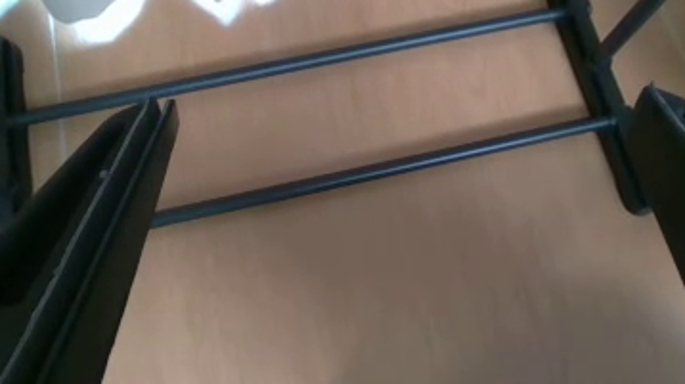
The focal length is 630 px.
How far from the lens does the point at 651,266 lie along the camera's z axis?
0.772m

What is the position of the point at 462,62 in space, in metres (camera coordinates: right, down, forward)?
(0.164, -0.180, 0.850)

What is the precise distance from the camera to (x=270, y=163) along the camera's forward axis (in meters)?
0.806

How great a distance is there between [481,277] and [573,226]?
13.6cm

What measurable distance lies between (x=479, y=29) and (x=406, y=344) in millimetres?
429

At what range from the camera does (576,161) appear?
81.1 centimetres

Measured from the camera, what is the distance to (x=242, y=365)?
0.736m

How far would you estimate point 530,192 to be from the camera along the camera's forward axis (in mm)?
798

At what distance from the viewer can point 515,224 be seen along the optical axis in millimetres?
786

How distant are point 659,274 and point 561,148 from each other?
0.634 ft

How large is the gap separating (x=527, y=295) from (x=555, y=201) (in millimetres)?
126

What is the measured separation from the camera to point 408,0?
87.7 cm

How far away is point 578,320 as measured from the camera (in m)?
0.754

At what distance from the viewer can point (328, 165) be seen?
2.644 feet

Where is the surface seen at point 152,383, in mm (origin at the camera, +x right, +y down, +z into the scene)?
(-214, 213, 730)

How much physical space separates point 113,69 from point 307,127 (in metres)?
0.274

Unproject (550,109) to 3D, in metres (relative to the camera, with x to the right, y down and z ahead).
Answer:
(0.278, -0.112, 0.832)

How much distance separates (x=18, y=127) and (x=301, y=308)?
16.72 inches
